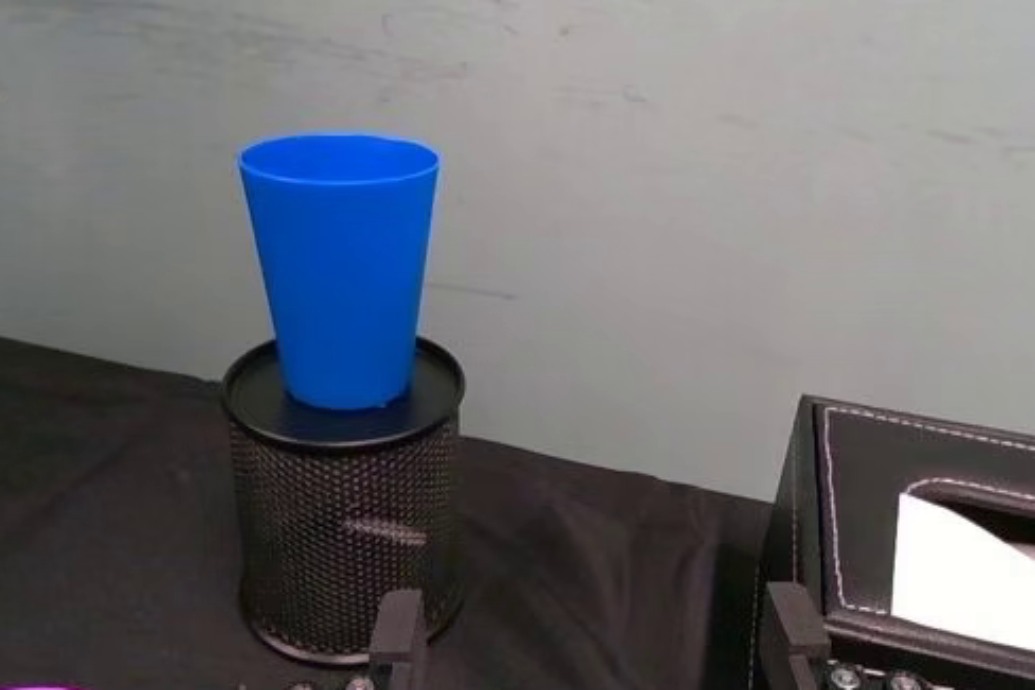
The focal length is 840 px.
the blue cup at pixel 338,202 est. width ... 5.0 cm.
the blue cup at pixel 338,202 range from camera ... 24.1 cm.
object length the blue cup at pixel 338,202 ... 9.6 cm.
